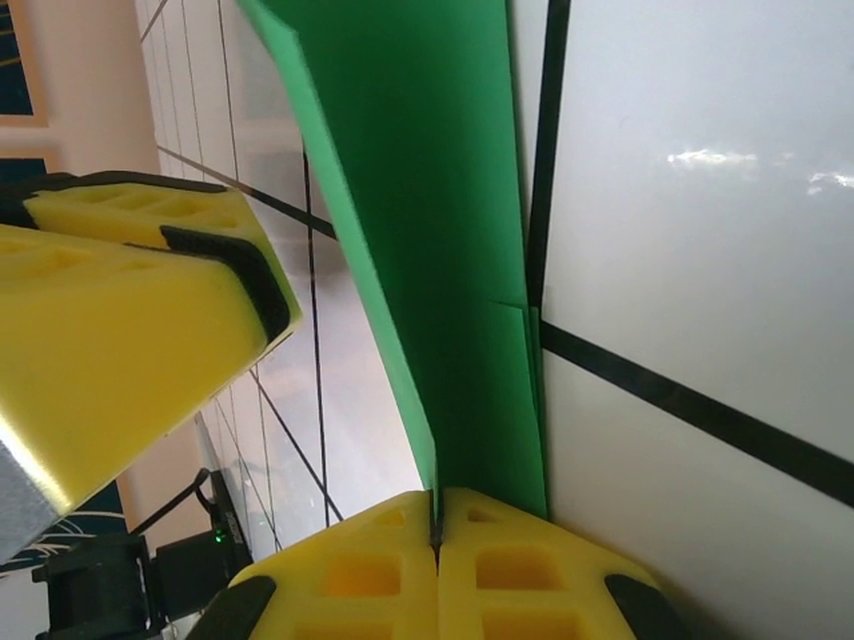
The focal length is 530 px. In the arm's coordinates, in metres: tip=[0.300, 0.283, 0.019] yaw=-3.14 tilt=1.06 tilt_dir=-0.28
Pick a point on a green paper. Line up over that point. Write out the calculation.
Green paper: pixel (398, 83)
Spot straight below the gripper: (484, 503)
Offset right in the image ≈ -0.004 m
Offset up in the image ≈ 0.072 m
Image right, in the arm's axes = (cos(yaw), sin(yaw)) = (cos(-3.14), sin(-3.14)) = (-1.000, -0.002)
Image up, in the arm's axes = (-sin(yaw), cos(yaw)) = (0.002, -1.000)
Move = offset right · image right + offset up · image up = -0.004 · (-1.000, -0.002) + 0.072 · (0.002, -1.000) = (0.004, -0.072) m
Target = tip + move = (0.300, 0.283) + (0.004, -0.072) = (0.304, 0.211) m
Distance to move = √(0.004² + (-0.072)²) = 0.072 m
Lined up before the move (within 0.02 m)? 0.072 ≥ 0.02, so no
